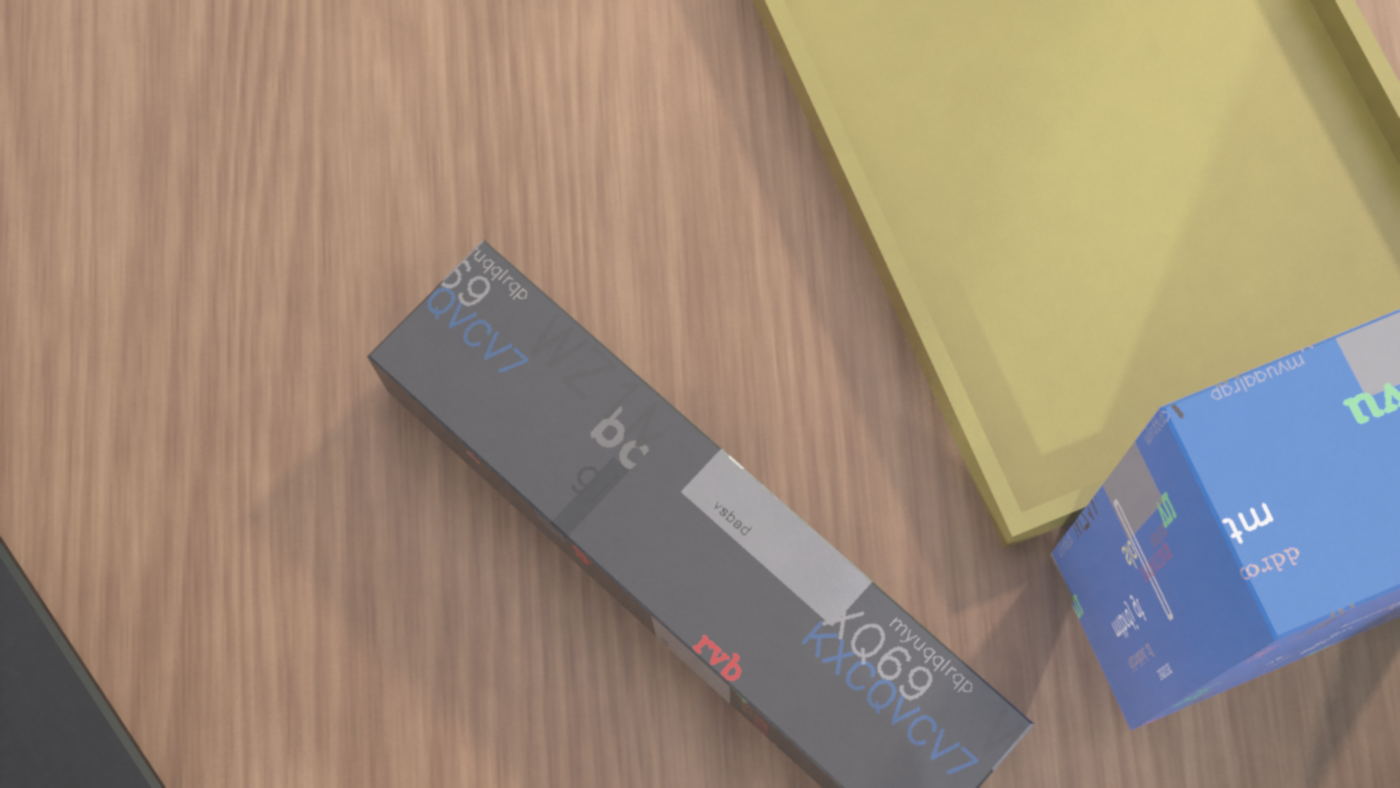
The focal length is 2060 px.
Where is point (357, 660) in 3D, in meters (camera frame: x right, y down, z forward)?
(-0.099, 0.077, 0.596)

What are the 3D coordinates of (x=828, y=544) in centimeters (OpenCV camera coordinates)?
(3.5, 4.1, 56.5)

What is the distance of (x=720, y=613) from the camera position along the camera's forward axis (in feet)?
1.836

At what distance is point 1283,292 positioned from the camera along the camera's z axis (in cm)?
61.8

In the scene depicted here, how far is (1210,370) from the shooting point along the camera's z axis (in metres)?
0.612

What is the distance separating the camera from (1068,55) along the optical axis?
0.641 meters

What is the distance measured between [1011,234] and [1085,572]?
115mm

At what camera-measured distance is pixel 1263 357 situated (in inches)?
24.13

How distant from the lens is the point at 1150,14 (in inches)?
25.35

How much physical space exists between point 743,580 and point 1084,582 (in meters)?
0.095

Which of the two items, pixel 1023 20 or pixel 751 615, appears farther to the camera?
pixel 1023 20

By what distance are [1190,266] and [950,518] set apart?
107 mm

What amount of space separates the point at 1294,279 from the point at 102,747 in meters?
0.375

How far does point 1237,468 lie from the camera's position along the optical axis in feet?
1.437

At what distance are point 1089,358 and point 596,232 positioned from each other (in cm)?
15.4

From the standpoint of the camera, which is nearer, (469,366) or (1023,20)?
(469,366)

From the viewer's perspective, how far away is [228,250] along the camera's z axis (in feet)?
2.071

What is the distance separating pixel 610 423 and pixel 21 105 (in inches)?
8.81

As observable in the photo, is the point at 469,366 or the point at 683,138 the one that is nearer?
the point at 469,366

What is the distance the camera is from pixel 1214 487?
0.437 m

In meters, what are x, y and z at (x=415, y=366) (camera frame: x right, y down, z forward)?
(-0.080, -0.008, 0.580)
